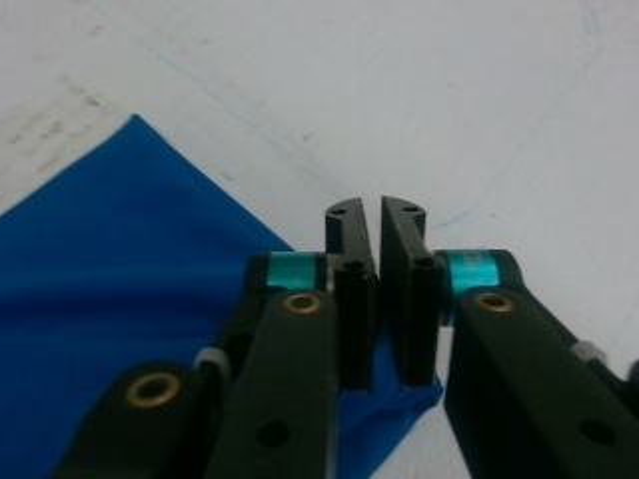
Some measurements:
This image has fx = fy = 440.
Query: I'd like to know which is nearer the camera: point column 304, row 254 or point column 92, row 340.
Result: point column 304, row 254
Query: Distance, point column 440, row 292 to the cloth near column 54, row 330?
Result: around 14.2 cm
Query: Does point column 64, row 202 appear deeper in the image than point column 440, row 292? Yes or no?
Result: yes
